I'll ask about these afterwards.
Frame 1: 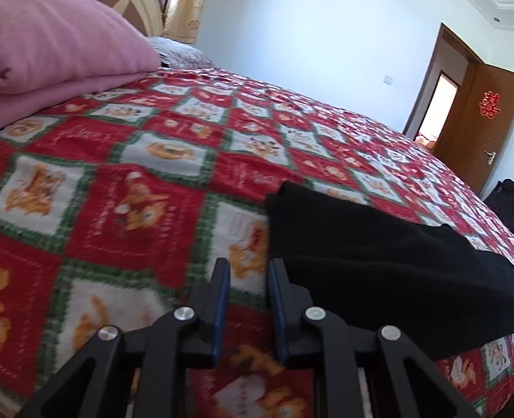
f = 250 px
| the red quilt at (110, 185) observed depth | 16.5 cm |
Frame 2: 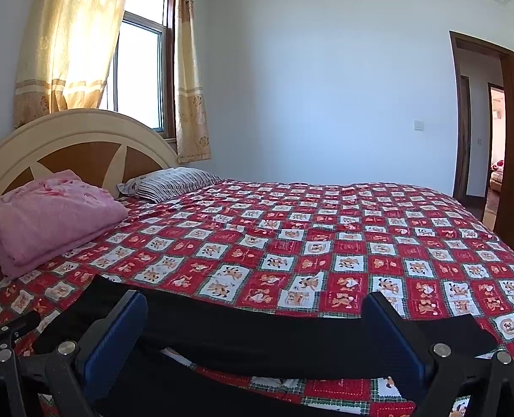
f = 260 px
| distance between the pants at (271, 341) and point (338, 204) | 88.0 cm |
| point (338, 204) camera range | 116.0 cm |
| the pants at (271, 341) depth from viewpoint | 38.9 cm |
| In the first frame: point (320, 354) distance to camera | 6.3 cm |
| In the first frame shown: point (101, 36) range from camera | 27.2 cm |
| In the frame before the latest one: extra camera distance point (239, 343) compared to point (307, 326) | 4.5 cm |
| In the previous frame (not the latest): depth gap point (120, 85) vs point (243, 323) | 28.8 cm |
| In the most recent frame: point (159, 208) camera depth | 116.6 cm |
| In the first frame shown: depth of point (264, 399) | 10.1 cm |
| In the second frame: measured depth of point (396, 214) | 98.0 cm |
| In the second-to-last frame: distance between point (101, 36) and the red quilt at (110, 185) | 31.0 cm |
